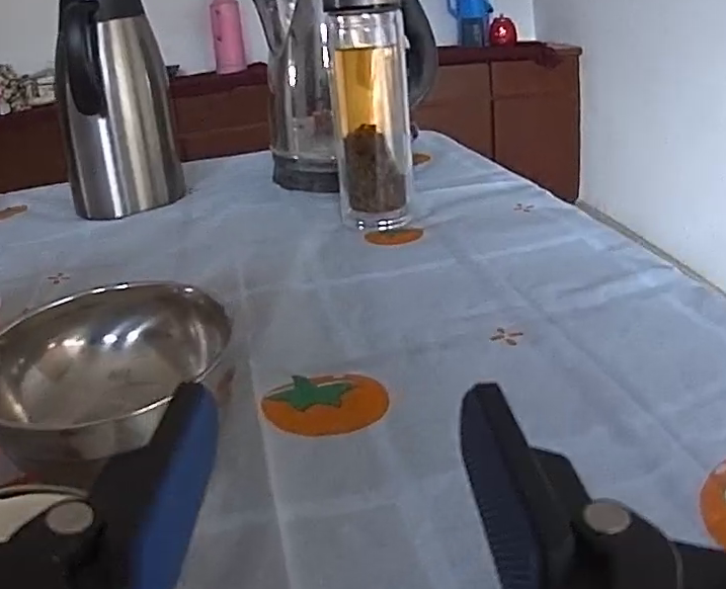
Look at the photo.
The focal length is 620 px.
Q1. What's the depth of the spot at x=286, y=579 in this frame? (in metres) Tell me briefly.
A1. Depth: 0.2 metres.

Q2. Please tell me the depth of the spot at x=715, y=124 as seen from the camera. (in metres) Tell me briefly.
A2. Approximately 1.6 metres.

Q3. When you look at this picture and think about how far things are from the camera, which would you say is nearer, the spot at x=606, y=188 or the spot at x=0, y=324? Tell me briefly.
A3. Should be the spot at x=0, y=324.

